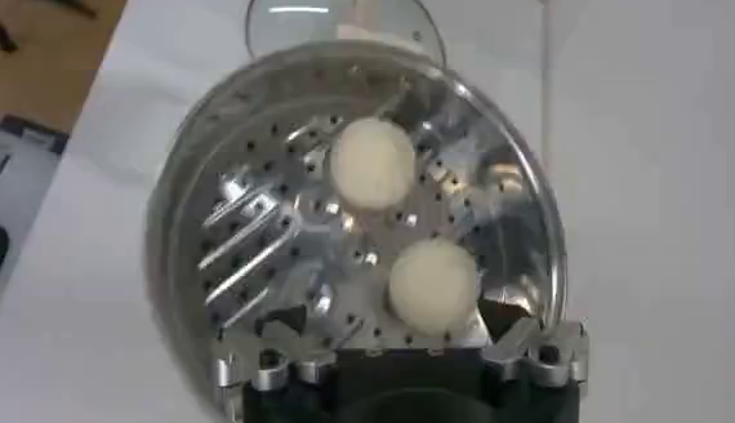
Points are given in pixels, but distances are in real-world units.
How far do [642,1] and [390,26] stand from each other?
326 millimetres

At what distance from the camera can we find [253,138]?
1.144 feet

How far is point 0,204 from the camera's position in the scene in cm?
83.0

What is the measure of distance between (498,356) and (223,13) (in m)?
0.553

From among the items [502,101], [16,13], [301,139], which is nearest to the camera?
[301,139]

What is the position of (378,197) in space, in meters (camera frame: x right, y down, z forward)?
(0.009, -0.011, 0.332)

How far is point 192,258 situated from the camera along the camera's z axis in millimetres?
306

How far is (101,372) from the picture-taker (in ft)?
1.295

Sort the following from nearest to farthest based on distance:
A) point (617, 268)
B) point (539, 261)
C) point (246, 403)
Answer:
1. point (246, 403)
2. point (539, 261)
3. point (617, 268)

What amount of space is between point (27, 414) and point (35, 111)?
0.993m

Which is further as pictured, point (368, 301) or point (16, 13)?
point (16, 13)

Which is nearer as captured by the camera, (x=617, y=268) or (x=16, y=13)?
(x=617, y=268)

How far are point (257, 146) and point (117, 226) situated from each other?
0.200 metres

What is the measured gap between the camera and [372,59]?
0.327 metres

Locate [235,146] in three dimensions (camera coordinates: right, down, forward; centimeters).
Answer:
(-10.7, -5.3, 34.2)

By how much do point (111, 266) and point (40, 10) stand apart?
114.8 centimetres

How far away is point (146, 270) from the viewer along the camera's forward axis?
0.232 meters

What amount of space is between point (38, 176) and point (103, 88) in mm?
553

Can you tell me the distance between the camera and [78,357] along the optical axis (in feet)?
1.290

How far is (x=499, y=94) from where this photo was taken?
0.637 m

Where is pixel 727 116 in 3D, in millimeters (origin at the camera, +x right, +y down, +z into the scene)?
(336, -88, 381)

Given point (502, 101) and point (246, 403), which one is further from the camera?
point (502, 101)

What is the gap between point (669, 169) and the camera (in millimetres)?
428
